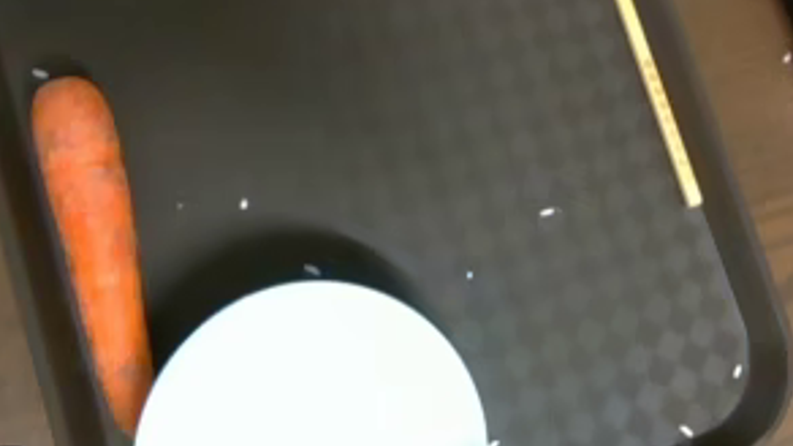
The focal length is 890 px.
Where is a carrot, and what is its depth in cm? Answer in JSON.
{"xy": [71, 115], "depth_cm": 31.9}
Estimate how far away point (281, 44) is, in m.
0.375
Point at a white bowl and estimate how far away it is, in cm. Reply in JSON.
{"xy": [313, 365], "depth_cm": 32.8}
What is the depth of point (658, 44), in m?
0.427
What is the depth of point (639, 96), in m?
0.418
